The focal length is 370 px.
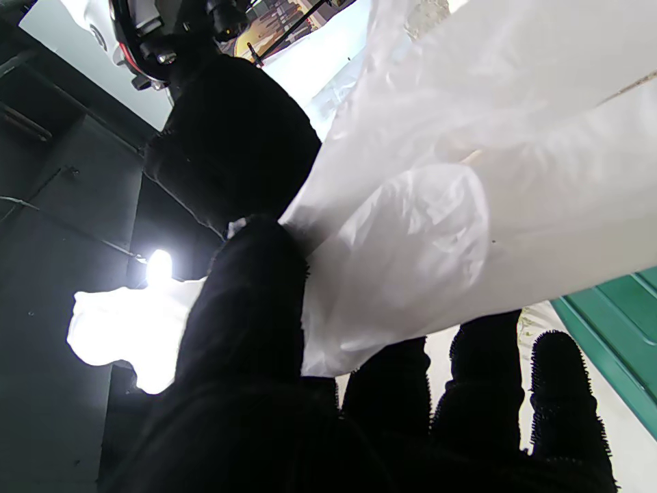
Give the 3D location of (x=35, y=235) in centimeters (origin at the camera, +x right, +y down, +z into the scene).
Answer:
(-229.2, -8.5, 315.9)

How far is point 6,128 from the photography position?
3.641m

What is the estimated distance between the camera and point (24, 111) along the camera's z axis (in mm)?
3750

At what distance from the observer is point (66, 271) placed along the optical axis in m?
3.047

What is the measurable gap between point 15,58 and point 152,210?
181.1cm

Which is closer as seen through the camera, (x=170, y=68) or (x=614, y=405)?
(x=170, y=68)

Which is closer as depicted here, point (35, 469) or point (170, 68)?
point (170, 68)

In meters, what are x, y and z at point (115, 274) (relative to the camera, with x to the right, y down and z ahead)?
(-1.690, 0.224, 3.156)

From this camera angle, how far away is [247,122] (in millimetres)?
204

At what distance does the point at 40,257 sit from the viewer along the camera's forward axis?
9.985 ft

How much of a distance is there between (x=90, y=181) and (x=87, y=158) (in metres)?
0.328

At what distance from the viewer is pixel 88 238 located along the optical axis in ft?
10.791

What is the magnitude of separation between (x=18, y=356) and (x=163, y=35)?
10.264ft

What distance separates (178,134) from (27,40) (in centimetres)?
493.5

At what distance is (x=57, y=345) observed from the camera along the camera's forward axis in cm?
266.9

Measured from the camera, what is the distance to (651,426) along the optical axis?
14.66 inches

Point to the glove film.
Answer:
(538, 172)
